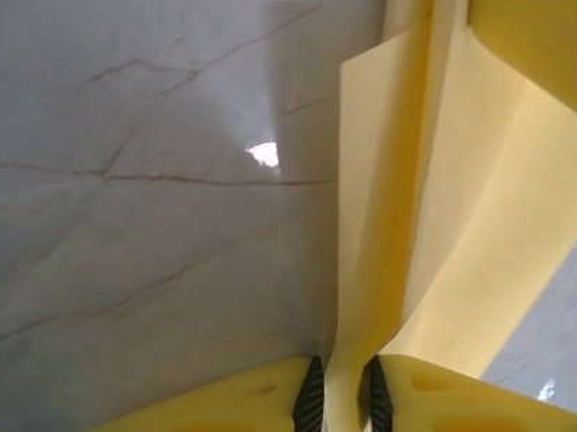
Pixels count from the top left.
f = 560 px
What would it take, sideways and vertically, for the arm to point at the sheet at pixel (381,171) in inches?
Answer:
0.2 inches to the right, 1.4 inches up
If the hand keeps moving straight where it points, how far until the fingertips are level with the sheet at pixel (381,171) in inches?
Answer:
0.2 inches
